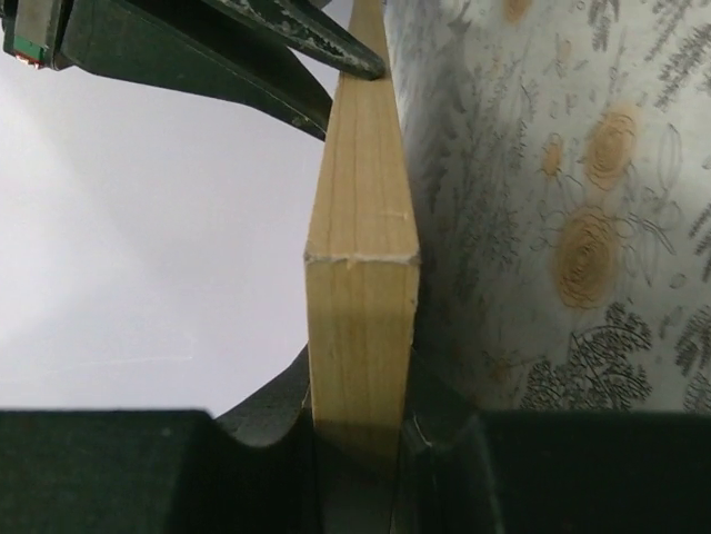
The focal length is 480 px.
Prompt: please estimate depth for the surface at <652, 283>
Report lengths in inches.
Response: 5.8 inches.

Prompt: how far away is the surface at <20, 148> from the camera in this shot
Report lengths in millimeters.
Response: 628 millimeters.

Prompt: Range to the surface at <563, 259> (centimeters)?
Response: 19.5 centimeters.

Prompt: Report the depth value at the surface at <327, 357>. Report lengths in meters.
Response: 0.077 meters.

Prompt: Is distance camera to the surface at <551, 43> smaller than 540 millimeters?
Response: Yes.

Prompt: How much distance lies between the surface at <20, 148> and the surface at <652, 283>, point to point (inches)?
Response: 28.8 inches.

